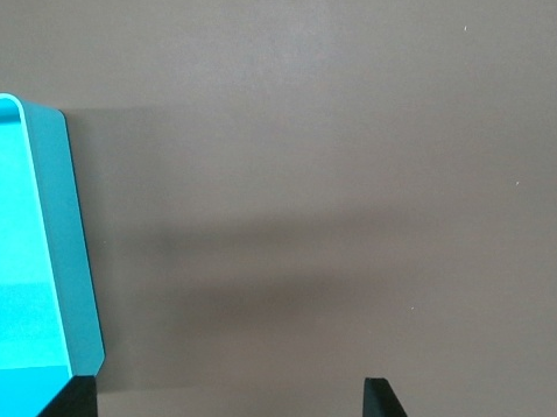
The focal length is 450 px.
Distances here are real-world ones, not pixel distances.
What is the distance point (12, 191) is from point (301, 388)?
40.9cm

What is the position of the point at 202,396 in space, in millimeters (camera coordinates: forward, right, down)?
(547, -94, 232)

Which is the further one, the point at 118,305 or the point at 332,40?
the point at 118,305

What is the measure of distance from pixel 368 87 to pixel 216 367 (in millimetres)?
368

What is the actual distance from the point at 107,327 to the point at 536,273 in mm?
507

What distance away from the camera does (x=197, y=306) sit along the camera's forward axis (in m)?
0.53

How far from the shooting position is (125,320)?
0.53m

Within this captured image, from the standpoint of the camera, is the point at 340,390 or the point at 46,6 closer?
the point at 46,6

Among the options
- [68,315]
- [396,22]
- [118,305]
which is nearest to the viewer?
[68,315]

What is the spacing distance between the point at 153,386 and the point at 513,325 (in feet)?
1.44

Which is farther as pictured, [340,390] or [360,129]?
[340,390]

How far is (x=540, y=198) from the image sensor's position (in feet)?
1.69

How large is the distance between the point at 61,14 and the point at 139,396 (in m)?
0.45

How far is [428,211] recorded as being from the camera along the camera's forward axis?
1.680 ft

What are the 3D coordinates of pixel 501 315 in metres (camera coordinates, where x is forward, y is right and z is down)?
(0.538, 0.263, 0.126)

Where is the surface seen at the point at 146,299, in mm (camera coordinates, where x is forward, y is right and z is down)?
(522, -156, 108)

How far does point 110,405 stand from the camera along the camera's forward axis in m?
0.55

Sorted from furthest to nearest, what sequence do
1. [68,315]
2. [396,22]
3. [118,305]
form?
[118,305]
[396,22]
[68,315]

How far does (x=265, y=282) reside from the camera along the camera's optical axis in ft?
1.71

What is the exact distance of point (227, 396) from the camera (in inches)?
21.57

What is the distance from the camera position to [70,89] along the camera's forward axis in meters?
0.48

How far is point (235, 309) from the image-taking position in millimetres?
527

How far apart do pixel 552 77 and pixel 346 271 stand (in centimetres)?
30.2
